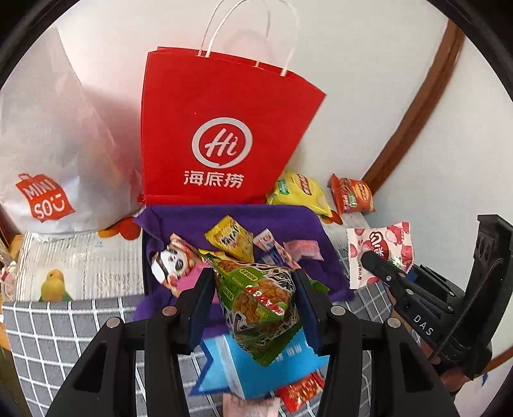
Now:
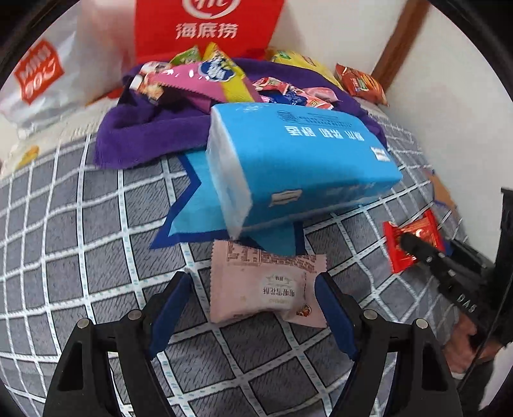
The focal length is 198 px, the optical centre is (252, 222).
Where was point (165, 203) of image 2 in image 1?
[194, 373]
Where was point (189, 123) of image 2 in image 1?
[207, 335]
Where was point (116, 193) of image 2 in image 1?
hidden
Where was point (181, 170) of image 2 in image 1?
[201, 351]
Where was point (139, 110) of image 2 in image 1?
[162, 295]
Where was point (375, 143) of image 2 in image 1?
hidden
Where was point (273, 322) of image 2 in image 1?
out of view
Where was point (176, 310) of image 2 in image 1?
on the gripper
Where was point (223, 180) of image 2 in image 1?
[229, 373]
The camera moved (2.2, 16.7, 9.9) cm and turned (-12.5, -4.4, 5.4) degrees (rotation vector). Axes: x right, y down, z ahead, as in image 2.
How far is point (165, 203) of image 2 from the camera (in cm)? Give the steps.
Same point in image 1: (194, 373)
Lens distortion: too large to triangulate
Depth ≈ 13.6 cm
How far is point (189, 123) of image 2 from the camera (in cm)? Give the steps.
Same point in image 1: (207, 335)
Lens distortion: too large to triangulate
Depth ≈ 13.3 cm
